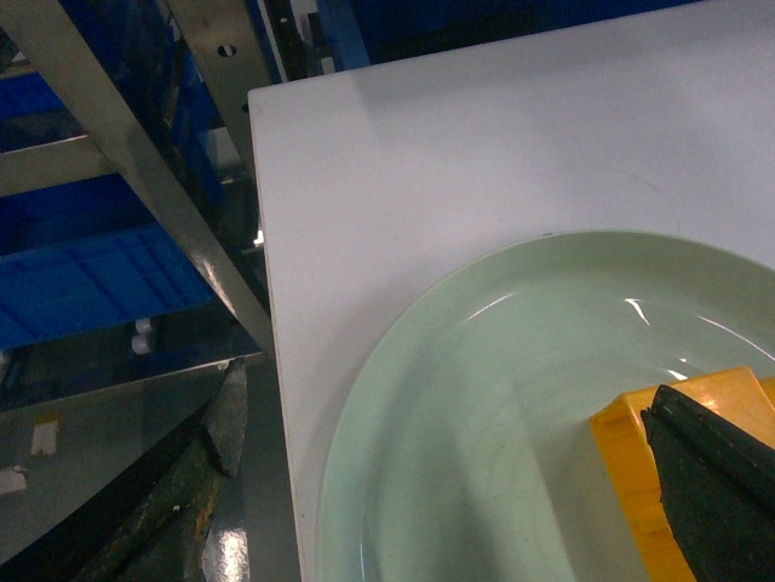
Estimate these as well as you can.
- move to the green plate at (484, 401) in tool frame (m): 0.021 right, then 0.039 down, then 0.047 forward
